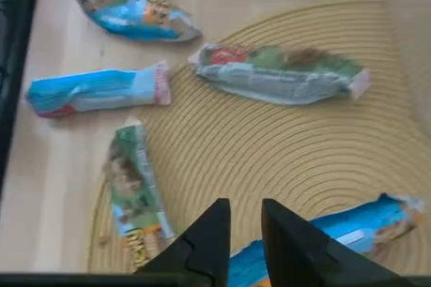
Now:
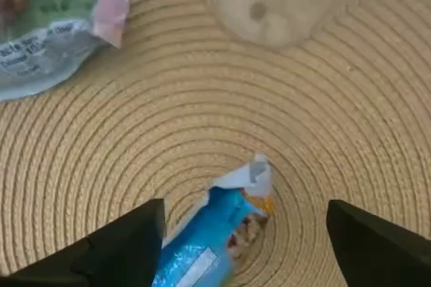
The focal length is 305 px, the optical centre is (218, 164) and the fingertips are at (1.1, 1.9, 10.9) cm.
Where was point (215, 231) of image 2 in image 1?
[369, 221]
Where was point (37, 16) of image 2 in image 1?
[317, 66]
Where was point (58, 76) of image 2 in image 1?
[299, 100]
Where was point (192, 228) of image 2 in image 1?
[352, 212]
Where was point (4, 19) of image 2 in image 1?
[299, 61]
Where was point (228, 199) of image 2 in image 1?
[387, 206]
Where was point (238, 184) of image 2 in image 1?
[403, 198]
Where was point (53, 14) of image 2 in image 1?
[328, 69]
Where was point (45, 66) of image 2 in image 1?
[298, 92]
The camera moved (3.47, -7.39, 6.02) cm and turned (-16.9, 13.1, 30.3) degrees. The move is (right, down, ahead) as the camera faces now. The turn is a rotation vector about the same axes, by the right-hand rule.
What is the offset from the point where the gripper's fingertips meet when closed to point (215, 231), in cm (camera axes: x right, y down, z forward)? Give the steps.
Match in image 1: (369, 221)
Lens distortion: small
Without the rotation = (369, 221) rotated by (16.9, -13.1, -30.3) degrees = (279, 71)
Shift in y = 71 − 231 = -160 px
Pixels from centre = 71 − 164 = -93 px
Depth = (focal length × move down − pixels from centre × move ahead) / shift = (305 × (-7.39) − (-93) × 6.02) / (-160) = (-2253.95 − (-559.86)) / (-160) = -1694.09 / (-160) = 10.6 cm
Right of the camera = (x − centre x) × depth / focal length = (215 − 218) × 10.6 / 305 = -0.1 cm
Down from the camera = (y − centre y) × depth / focal length = (231 − 164) × 10.6 / 305 = 2.3 cm
Offset = (right, down, depth) − fingertips = (-0.1, 2.3, 10.6) − (1.1, 1.9, 10.9) = (-1.2, 0.4, -0.3) cm
Between the fingers? yes
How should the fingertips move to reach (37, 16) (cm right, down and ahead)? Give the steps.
Match in image 1: (317, 66)
Lens distortion: small
Without the rotation = (317, 66) rotated by (16.9, -13.1, -30.3) degrees = (161, -64)
Shift in x = 161 − 37 = 124 px
Pixels from centre = 161 − 218 = -57 px
Depth = (focal length × move right − pixels from centre × move ahead) / shift = (305 × 3.47 − (-57) × 6.02) / 124 = (1058.35 − (-343.14)) / 124 = 1401.49 / 124 = 11.3 cm
Right of the camera = (x − centre x) × depth / focal length = (37 − 218) × 11.3 / 305 = -6.7 cm
Down from the camera = (y − centre y) × depth / focal length = (16 − 164) × 11.3 / 305 = -5.5 cm
Offset = (right, down, depth) − fingertips = (-6.7, -5.5, 11.3) − (1.1, 1.9, 10.9) = (-7.8, -7.4, 0.4) cm
Between the fingers? no
